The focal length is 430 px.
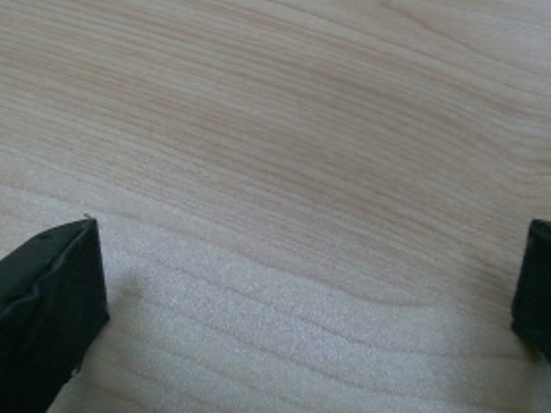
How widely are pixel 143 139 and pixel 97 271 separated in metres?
0.049

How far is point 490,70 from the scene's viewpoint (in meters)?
0.133

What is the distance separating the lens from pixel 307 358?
3.74 inches

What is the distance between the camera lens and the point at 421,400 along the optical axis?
0.302 ft

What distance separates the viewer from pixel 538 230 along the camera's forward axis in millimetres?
79

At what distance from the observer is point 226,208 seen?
0.363 ft

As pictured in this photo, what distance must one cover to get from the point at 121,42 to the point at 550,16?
142 mm

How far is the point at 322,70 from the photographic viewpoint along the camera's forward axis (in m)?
0.132

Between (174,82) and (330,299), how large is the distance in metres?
0.079

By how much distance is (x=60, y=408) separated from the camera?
9.0 cm

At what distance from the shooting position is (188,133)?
12.1cm

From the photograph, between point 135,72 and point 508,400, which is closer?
point 508,400

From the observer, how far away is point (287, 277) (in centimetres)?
10.3

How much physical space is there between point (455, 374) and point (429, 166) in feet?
0.174

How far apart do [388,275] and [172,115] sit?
7.4 cm

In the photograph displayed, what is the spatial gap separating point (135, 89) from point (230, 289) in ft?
0.223

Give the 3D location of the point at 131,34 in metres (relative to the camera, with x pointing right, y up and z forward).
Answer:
(-0.047, 0.056, 0.138)

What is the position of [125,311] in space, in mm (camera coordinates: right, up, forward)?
(-35, -24, 98)

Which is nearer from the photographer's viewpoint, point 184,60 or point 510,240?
point 510,240

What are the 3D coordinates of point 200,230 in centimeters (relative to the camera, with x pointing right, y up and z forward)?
(-1.9, -0.6, 10.8)

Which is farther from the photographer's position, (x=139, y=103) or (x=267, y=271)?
(x=139, y=103)
